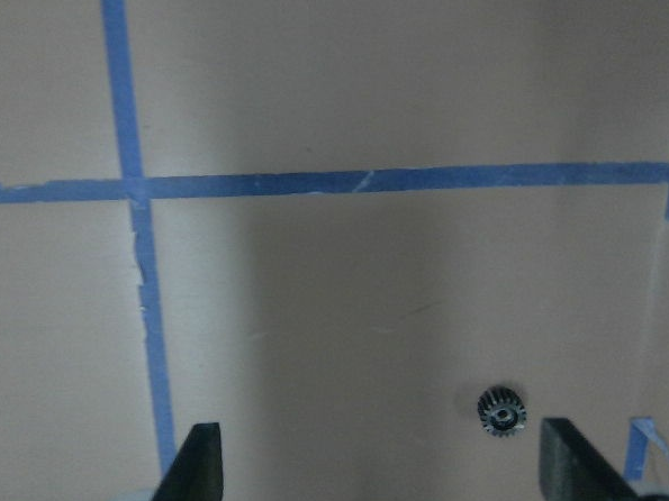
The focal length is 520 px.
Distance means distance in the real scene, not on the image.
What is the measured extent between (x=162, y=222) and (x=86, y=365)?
0.290 ft

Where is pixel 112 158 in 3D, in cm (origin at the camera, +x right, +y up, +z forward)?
(-10.1, 4.2, 23.7)

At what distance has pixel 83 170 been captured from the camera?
9.41 inches

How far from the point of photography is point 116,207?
243mm

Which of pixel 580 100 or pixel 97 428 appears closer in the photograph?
pixel 580 100

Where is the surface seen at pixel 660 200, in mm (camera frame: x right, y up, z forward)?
(145, 22, 231)

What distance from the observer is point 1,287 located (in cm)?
25.7

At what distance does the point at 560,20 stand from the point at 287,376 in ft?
0.667

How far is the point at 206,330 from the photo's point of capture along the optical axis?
0.259m

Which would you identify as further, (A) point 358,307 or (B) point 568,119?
(A) point 358,307

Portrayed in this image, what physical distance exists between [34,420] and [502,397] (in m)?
0.243

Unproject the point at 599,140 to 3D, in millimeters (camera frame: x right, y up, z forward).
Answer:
(115, 48, 225)

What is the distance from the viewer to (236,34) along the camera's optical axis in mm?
220

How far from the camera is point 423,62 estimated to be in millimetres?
220

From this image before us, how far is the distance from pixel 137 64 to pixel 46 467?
0.723 feet

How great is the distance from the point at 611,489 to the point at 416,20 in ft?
0.597

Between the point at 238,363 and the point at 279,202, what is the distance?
0.085 m

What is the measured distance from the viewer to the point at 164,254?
249 millimetres

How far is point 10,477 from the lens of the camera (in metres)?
0.289

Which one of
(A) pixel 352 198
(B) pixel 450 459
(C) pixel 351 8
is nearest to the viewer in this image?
(C) pixel 351 8

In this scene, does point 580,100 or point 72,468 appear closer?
point 580,100

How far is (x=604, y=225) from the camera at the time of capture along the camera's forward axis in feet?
0.772

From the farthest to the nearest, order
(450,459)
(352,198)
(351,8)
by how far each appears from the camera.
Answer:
(450,459) → (352,198) → (351,8)
